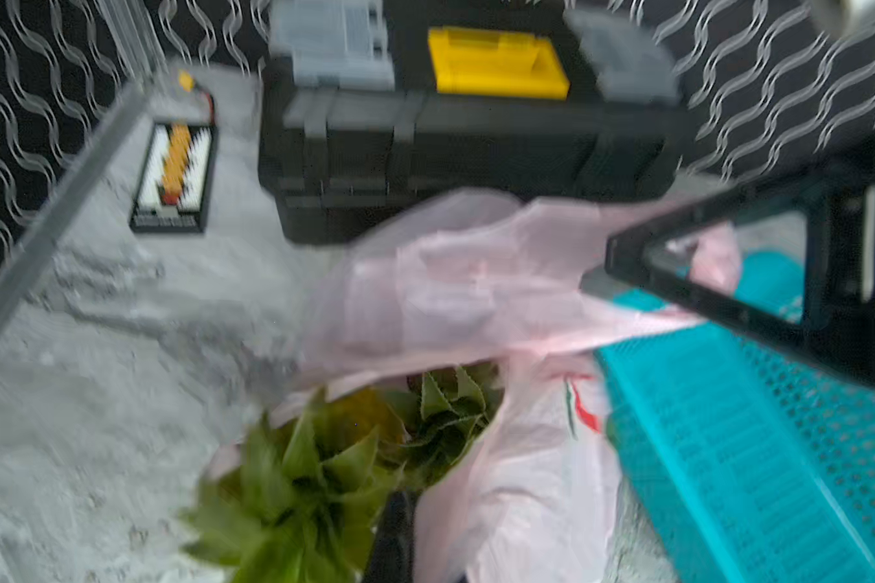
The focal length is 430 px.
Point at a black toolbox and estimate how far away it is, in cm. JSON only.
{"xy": [372, 138], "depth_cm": 35.0}
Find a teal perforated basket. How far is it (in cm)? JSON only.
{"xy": [856, 562], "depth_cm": 41.1}
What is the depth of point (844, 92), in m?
0.559
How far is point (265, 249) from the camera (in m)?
0.482
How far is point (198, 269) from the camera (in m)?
0.456
